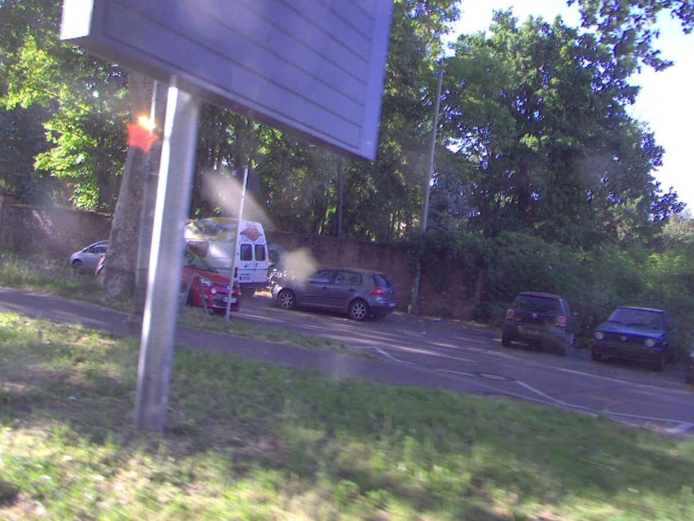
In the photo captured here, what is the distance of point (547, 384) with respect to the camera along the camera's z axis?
958 centimetres

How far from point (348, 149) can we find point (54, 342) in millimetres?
4193

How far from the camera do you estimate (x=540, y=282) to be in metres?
19.7

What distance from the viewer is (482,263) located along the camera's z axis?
786 inches

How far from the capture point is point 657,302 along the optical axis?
57.4 ft

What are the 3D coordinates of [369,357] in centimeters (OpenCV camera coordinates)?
(39, 156, 953)

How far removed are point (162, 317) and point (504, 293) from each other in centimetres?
1800

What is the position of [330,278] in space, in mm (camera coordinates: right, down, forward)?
(-513, 556, 17841)

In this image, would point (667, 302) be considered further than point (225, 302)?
Yes

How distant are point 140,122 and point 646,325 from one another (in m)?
13.8

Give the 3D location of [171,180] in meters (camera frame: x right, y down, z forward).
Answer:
(-1.26, -0.56, 4.17)

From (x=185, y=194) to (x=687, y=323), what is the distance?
17.4m

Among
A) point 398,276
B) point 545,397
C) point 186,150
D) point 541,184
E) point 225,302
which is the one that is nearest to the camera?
point 186,150

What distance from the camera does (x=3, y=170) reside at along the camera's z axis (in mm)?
43162

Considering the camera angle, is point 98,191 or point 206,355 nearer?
point 206,355

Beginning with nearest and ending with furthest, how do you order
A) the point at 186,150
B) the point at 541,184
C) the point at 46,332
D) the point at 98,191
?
the point at 186,150, the point at 46,332, the point at 98,191, the point at 541,184

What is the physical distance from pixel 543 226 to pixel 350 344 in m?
30.0

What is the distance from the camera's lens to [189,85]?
3843mm

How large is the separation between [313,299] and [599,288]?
449 inches

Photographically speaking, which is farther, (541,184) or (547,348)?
(541,184)

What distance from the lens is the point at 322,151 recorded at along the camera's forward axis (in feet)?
17.9

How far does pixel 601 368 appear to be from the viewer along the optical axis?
1293cm

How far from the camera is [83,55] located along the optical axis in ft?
11.3
